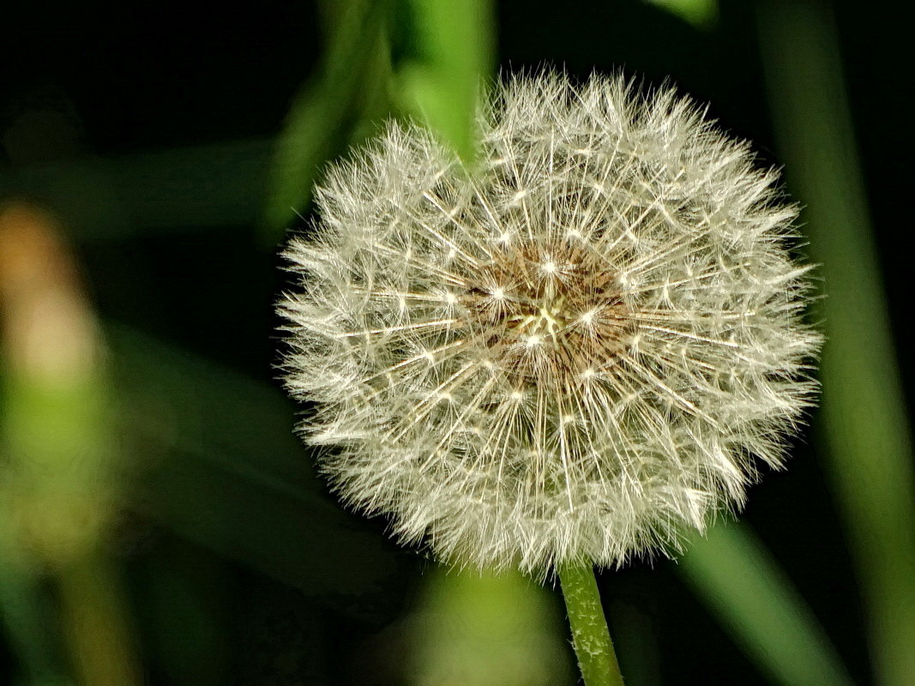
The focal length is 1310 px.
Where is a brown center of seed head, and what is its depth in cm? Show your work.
Location: (549, 312)
Opposite edges: (468, 279), (628, 339)
Size in the image = sqrt((628 - 468)^2 + (339 - 279)^2) = 171 px
Real size: about 1.4 cm
Depth = focal length * real size / size in the image = 1310 * 1.4 / 171 = 10.7 cm
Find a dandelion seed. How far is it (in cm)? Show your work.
Location: (550, 327)
Opposite edges: (287, 382), (803, 273)
Size in the image = sqrt((803 - 287)^2 + (382 - 273)^2) = 527 px
Real size: about 4.4 cm
Depth = focal length * real size / size in the image = 1310 * 4.4 / 527 = 10.9 cm
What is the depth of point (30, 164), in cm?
13.6
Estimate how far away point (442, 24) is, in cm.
8.1
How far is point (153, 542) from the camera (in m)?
0.138
